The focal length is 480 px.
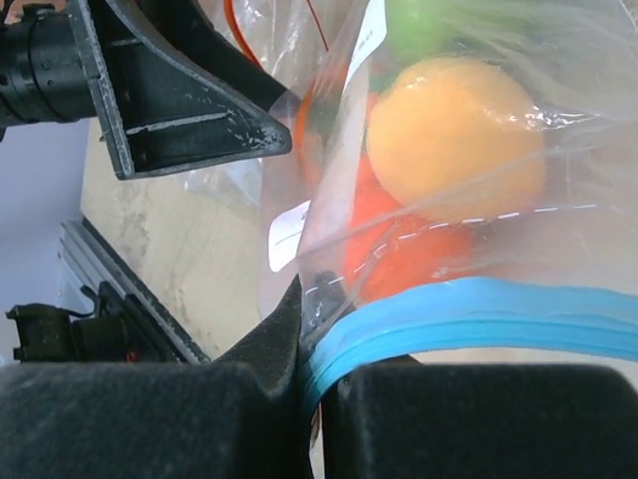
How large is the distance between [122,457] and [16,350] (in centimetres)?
57.3

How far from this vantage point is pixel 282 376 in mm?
71

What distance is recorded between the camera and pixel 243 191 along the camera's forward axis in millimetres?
442

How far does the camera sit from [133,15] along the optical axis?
207 mm

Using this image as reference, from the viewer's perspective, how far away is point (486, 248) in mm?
225

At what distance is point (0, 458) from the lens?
3.1 cm

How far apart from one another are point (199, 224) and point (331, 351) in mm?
445

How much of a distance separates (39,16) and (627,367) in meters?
0.347

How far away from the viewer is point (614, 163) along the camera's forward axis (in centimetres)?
22.3

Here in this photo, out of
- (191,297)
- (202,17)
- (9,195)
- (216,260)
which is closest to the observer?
(202,17)

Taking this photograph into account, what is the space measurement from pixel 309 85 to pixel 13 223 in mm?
629

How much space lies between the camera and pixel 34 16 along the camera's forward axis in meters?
0.245

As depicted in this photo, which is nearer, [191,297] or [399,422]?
[399,422]

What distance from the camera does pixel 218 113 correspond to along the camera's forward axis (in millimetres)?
232

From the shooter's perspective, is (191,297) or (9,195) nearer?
(191,297)

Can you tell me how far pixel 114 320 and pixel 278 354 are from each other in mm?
595

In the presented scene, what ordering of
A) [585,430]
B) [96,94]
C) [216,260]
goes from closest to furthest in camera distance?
1. [585,430]
2. [96,94]
3. [216,260]

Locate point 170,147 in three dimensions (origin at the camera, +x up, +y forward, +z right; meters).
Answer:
(0.046, 0.238, -0.074)

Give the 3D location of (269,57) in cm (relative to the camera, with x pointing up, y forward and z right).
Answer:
(15.8, 41.0, -4.3)

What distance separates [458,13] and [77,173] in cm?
72.0

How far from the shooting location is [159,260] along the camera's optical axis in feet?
1.900

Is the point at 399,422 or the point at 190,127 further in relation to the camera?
the point at 190,127

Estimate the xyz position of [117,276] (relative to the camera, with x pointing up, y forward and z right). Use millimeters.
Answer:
(-52, 667, -283)
